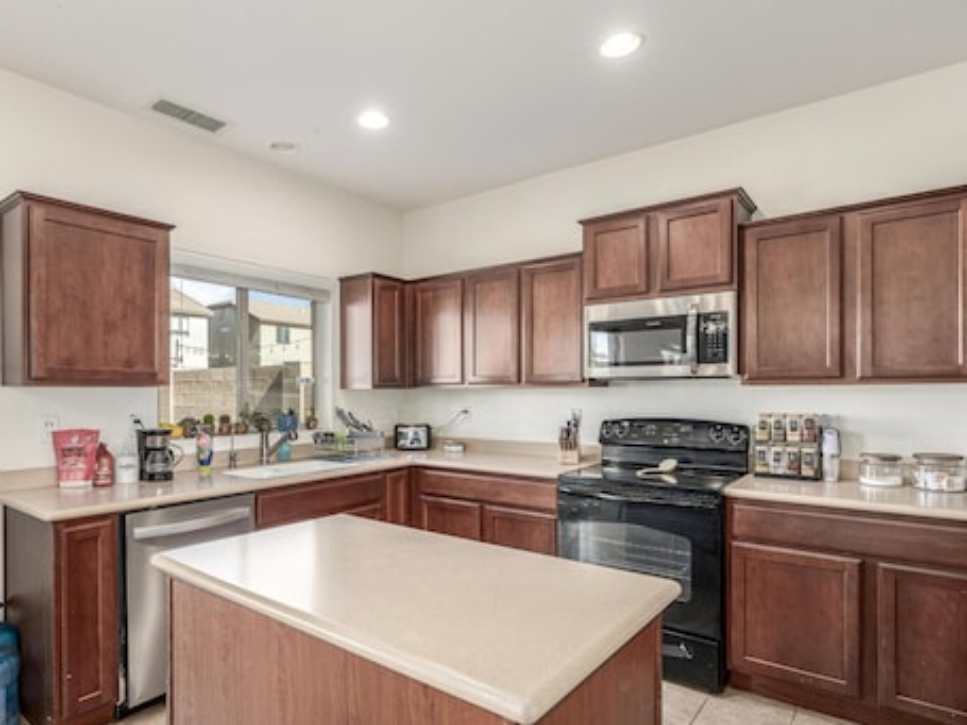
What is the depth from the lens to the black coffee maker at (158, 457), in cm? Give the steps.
Edges: (156, 427), (156, 481)
Actual size parallel to the image plane ≈ 27.6 cm
Size in the image = 481 − 427 = 54 px
Focal length ≈ 600 px
Depth = focal length × actual size ÷ size in the image = 600 × 27.6 ÷ 54 = 306.7 cm
